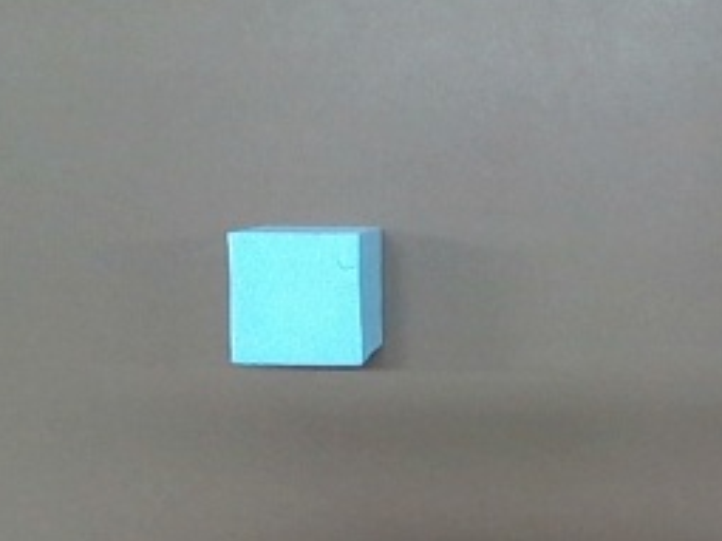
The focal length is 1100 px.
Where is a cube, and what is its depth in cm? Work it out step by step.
Location: (304, 295)
Edges: (305, 228), (305, 366)
Apparent size = 366 - 228 = 138 px
Physical size: about 6.2 cm
Depth = focal length * physical size / apparent size = 1100 * 6.2 / 138 = 49.4 cm
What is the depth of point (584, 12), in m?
0.520
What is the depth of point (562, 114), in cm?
53.0
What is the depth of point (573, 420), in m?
0.561
